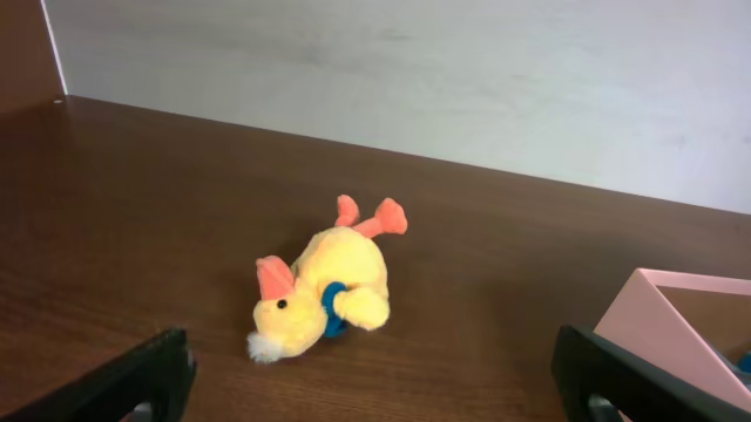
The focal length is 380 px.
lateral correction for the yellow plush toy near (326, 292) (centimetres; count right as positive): -3
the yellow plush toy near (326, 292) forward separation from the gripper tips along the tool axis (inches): 6
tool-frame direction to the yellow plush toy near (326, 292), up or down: down
